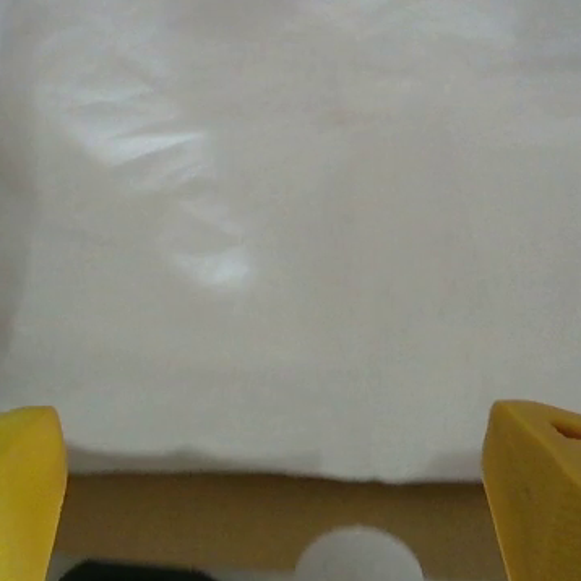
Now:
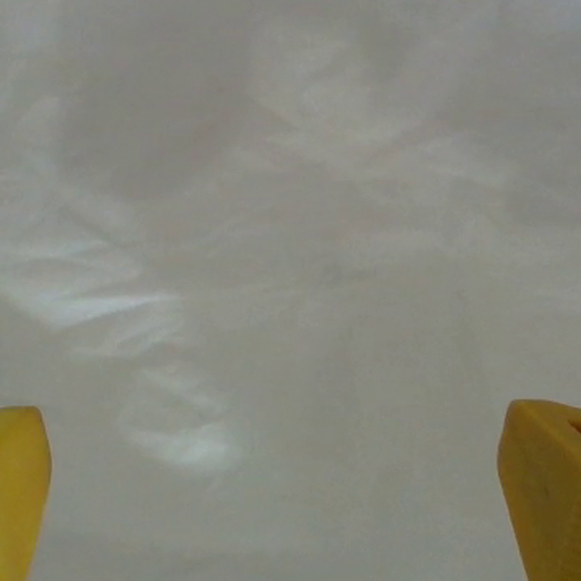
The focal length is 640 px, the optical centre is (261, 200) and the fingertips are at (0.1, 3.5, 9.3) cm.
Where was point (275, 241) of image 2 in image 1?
[289, 88]
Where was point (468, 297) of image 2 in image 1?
[449, 135]
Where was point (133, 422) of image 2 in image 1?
[173, 247]
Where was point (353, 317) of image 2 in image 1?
[353, 154]
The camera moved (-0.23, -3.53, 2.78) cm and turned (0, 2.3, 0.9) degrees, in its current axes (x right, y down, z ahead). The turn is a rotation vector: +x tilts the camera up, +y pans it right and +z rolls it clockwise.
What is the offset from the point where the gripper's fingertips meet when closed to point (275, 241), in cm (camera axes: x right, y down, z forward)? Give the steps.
Same point in image 1: (289, 88)
Lens distortion: small
Corrected for the turn = (289, 88) rotated by (0, -2.3, -0.9) degrees = (262, 88)
Disparity in y = 88 − 241 = -153 px
Pixels from centre = 88 − 200 = -112 px
Depth = (focal length × move down − pixels from centre × move ahead) ÷ disparity = (640 × (-3.53) − (-112) × 2.78) ÷ (-153) = (-2259.2 − (-311.36)) ÷ (-153) = -1947.84 ÷ (-153) = 12.7 cm
Right of the camera = (x − centre x) × depth ÷ focal length = (275 − 261) × 12.7 ÷ 640 = 0.3 cm
Down from the camera = (y − centre y) × depth ÷ focal length = (241 − 200) × 12.7 ÷ 640 = 0.8 cm
Offset = (right, down, depth) − fingertips = (0.3, 0.8, 12.7) − (0.1, 3.5, 9.3) = (0.2, -2.7, 3.4) cm
Would closing now pinch that exact spot? no
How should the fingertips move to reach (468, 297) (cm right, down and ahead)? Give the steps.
Same point in image 1: (449, 135)
Lens distortion: small
Corrected for the turn = (449, 135) rotated by (0, -2.3, -0.9) degrees = (420, 133)
Disparity in y = 133 − 297 = -164 px
Pixels from centre = 133 − 200 = -67 px
Depth = (focal length × move down − pixels from centre × move ahead) ÷ disparity = (640 × (-3.53) − (-67) × 2.78) ÷ (-164) = (-2259.2 − (-186.26)) ÷ (-164) = -2072.94 ÷ (-164) = 12.6 cm
Right of the camera = (x − centre x) × depth ÷ focal length = (468 − 261) × 12.6 ÷ 640 = 4.1 cm
Down from the camera = (y − centre y) × depth ÷ focal length = (297 − 200) × 12.6 ÷ 640 = 1.9 cm
Offset = (right, down, depth) − fingertips = (4.1, 1.9, 12.6) − (0.1, 3.5, 9.3) = (4.0, -1.6, 3.3) cm
Would closing now pinch that exact spot? no
